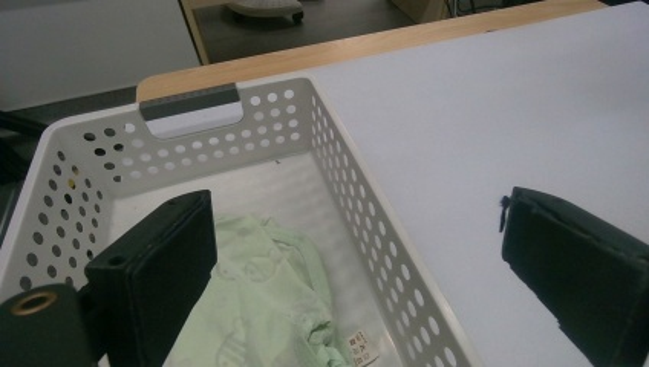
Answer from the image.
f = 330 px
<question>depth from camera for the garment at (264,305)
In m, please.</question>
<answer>roughly 0.221 m</answer>
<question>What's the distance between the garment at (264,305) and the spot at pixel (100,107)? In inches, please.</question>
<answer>roughly 55.2 in</answer>
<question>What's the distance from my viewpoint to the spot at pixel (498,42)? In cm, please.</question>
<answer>roughly 46.9 cm</answer>
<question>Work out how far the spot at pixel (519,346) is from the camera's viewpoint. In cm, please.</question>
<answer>roughly 21.8 cm</answer>
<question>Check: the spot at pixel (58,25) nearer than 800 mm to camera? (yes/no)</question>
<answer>no</answer>
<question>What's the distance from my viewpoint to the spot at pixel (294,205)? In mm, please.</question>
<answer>roughly 294 mm</answer>
